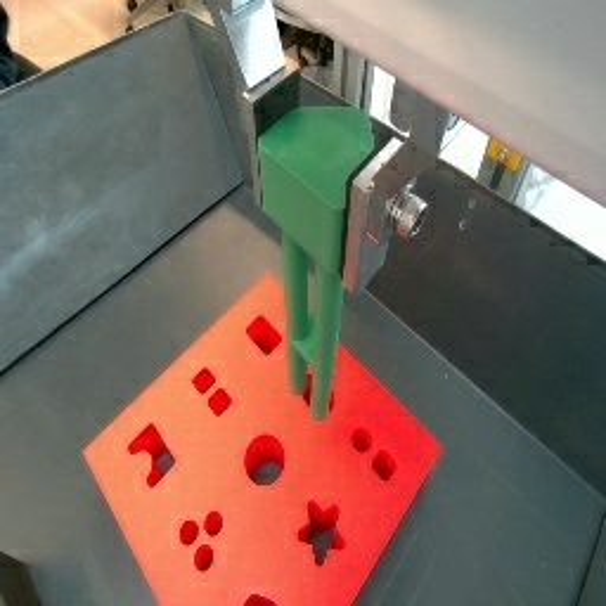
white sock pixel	Not in frame.
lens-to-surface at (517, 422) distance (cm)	39.2
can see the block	Y.
